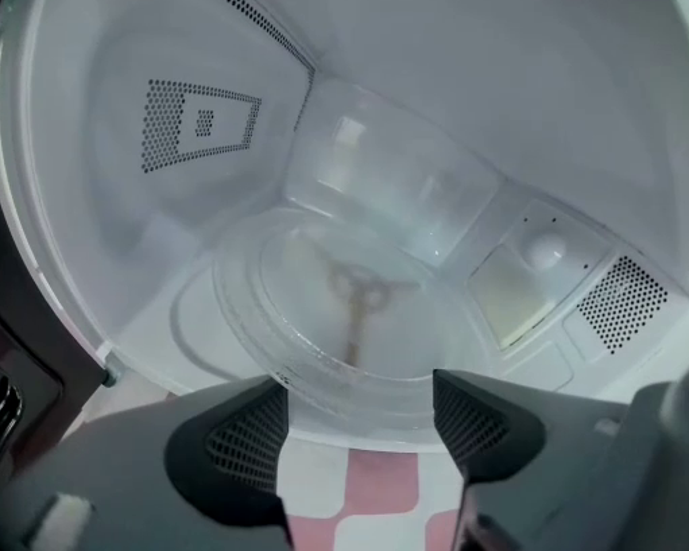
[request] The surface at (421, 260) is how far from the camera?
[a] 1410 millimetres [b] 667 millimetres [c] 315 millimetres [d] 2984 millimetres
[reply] c
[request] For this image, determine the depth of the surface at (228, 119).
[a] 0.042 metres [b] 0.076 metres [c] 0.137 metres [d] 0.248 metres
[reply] c
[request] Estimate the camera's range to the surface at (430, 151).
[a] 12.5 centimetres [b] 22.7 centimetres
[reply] b
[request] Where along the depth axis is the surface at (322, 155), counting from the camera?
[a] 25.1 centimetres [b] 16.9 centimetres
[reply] a
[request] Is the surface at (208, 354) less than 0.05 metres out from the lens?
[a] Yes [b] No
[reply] b
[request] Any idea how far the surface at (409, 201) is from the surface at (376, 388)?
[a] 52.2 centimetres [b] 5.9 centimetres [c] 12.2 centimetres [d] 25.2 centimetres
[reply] d
